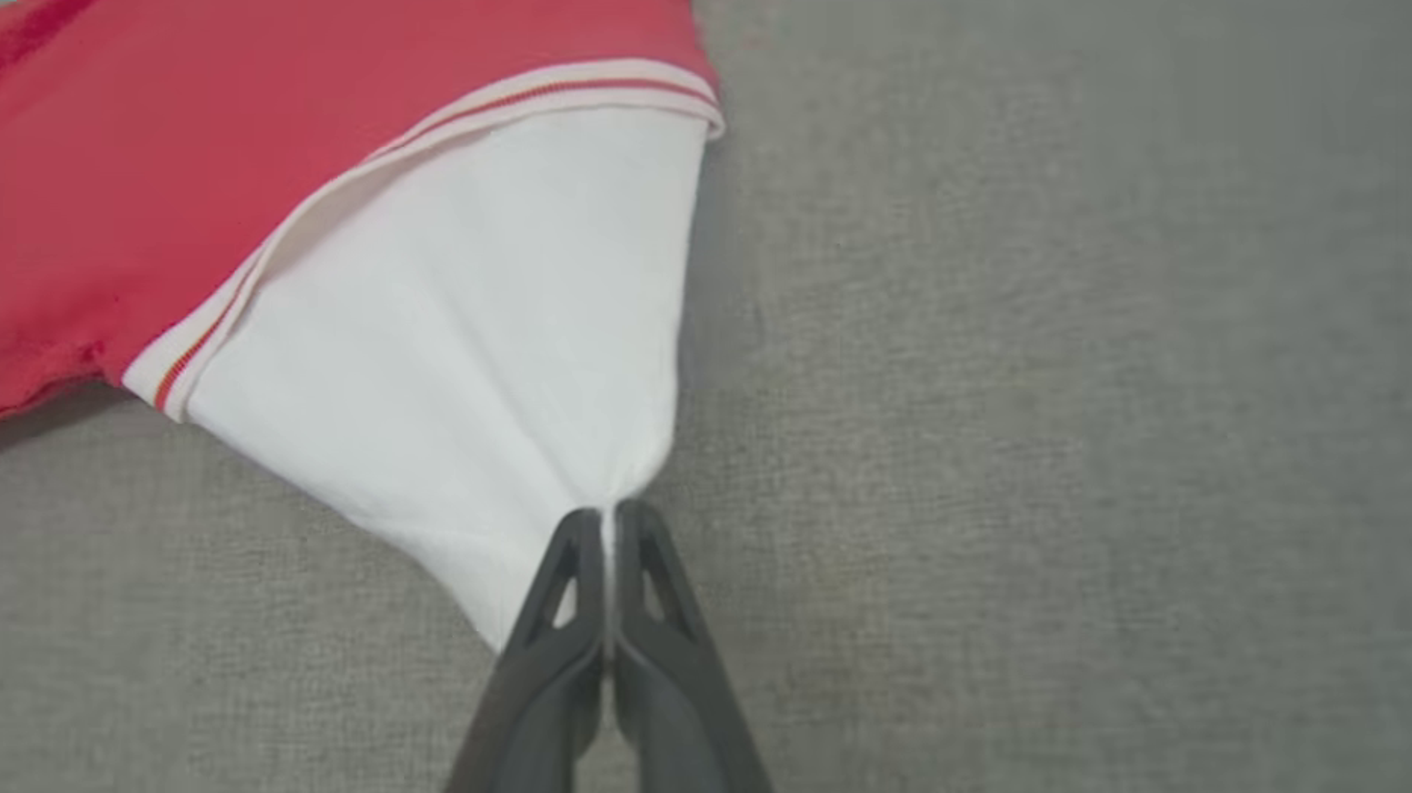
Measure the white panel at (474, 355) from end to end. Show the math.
Physical size ≈ 10.9 cm
Edge pixels: (350, 520), (659, 110)
Apparent size = sqrt((659 - 350)^2 + (520 - 110)^2) = 513 px
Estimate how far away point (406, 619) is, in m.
0.151
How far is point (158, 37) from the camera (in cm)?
25.2
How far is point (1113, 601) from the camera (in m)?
0.116
